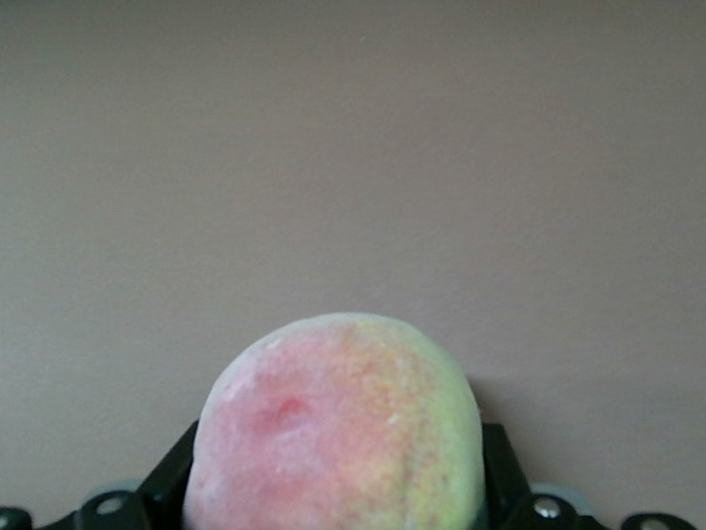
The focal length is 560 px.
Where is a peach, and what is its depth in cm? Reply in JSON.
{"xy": [338, 466], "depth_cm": 11.2}
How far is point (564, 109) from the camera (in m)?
0.230
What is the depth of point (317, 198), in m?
0.244
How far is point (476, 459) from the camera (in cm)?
12.3
